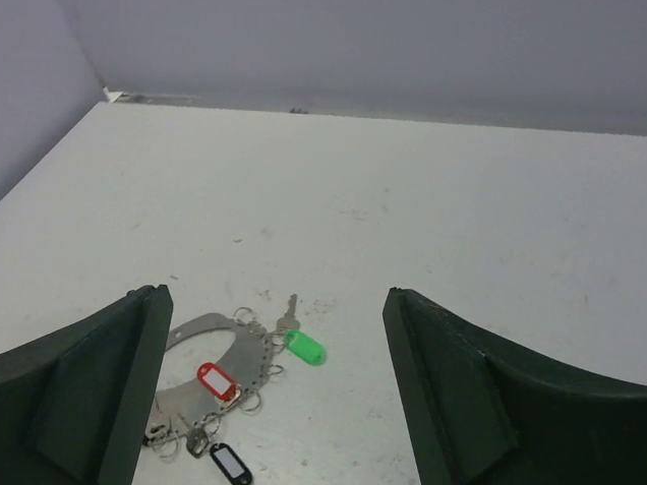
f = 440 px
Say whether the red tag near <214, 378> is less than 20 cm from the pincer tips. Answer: no
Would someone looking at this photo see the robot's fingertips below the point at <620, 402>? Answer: no
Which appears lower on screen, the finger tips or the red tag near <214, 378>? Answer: the red tag near <214, 378>
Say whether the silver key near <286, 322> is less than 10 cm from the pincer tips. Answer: no
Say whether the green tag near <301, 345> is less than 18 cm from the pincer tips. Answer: no
